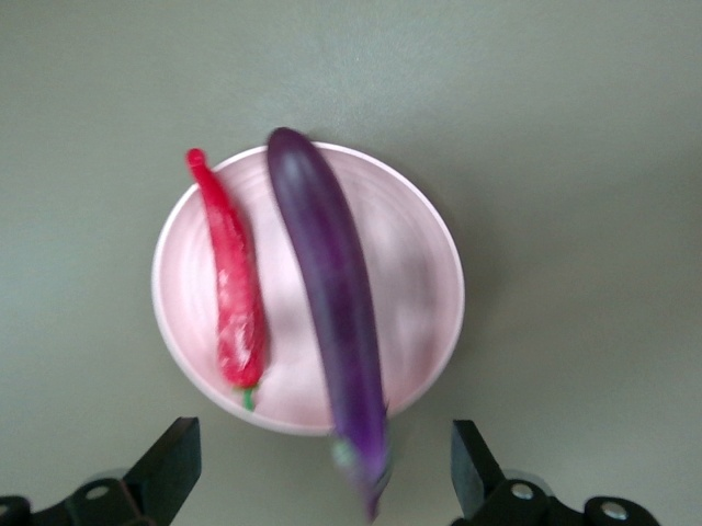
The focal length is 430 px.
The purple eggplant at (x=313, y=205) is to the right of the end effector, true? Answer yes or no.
No.
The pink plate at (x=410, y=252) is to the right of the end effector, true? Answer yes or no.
Yes.
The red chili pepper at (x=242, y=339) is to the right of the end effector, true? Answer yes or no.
No.
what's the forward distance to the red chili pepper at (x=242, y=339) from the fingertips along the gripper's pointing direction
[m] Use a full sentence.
The remaining forward travel before the fingers are even with the red chili pepper at (x=242, y=339) is 0.112 m.
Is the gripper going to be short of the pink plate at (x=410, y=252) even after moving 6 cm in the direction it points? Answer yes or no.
Yes.
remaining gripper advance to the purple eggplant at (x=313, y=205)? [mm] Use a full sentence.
Along the tool axis, the purple eggplant at (x=313, y=205) sits beyond the tool tip by 57 mm.
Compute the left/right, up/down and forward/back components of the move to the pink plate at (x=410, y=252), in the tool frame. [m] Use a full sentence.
Move the gripper 0.046 m to the right, 0.062 m up and 0.112 m forward.
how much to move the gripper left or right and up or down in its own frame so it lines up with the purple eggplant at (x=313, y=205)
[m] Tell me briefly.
Go 0.010 m to the left and 0.089 m up.
